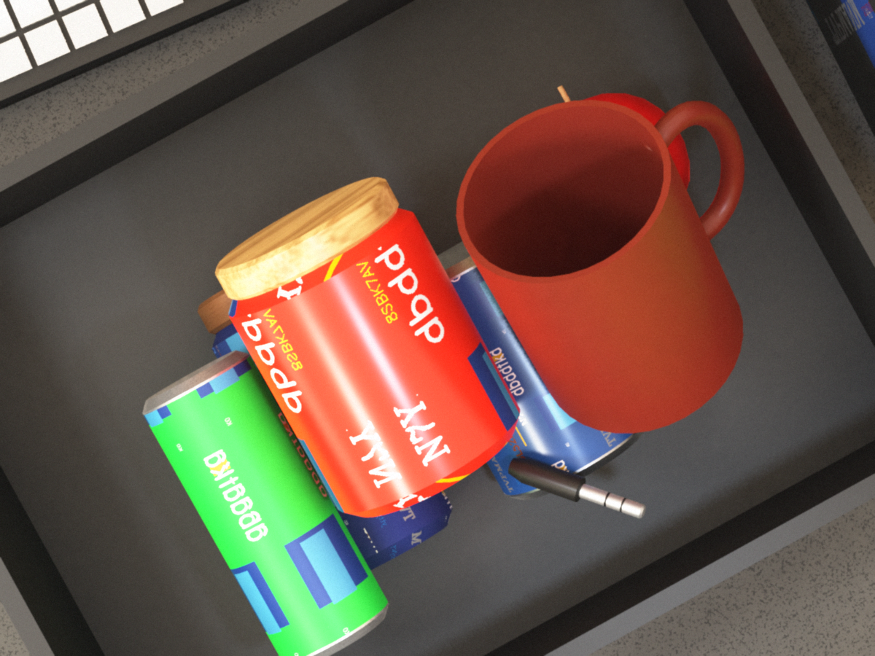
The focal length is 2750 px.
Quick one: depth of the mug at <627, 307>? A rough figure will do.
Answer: About 1.1 meters from the camera.
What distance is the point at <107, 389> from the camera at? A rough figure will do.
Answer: The point at <107, 389> sits about 1.3 meters away.
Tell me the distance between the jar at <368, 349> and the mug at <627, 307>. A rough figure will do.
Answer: Best guess: 0.1 meters.
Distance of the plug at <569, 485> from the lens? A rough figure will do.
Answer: Close to 1.2 meters.
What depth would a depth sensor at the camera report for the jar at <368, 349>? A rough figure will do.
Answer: 1.1 meters.
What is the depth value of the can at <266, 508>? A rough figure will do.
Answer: Maybe 1.2 meters.
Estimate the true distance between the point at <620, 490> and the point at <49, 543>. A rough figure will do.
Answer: The distance is about 0.3 meters.
